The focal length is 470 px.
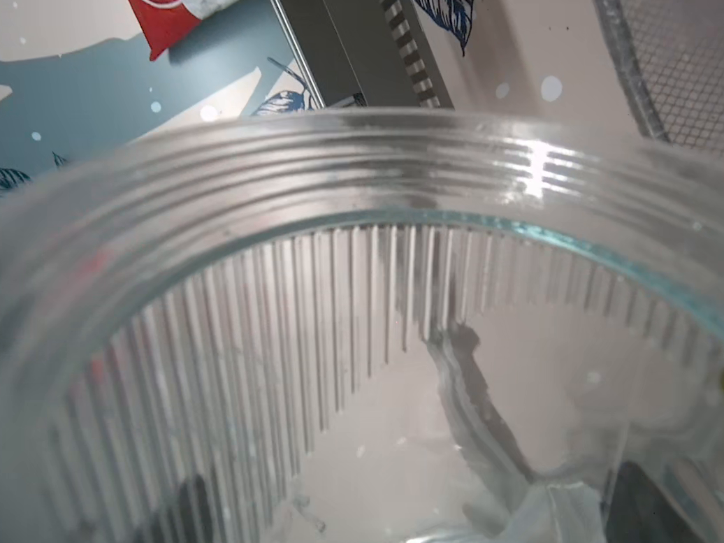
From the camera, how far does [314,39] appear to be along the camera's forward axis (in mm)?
407

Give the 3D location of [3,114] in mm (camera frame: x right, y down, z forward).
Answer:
(-375, -158, 516)

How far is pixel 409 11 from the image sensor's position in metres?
0.306

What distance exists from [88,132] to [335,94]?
28.2cm

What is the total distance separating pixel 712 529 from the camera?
5.30 inches

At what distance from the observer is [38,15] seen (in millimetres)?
480

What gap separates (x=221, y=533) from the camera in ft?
0.378

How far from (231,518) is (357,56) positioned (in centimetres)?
26.4

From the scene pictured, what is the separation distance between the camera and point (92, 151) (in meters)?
0.522

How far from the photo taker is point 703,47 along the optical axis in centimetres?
17.2

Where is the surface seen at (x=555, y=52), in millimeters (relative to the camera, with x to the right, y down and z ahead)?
(201, -212, 449)

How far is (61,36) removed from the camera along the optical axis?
48.5 cm

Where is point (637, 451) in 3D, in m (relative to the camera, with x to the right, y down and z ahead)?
(0.068, 0.040, 0.115)

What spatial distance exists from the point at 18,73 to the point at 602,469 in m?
0.611

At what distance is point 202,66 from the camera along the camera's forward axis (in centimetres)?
48.4

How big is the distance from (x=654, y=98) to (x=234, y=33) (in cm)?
41.6
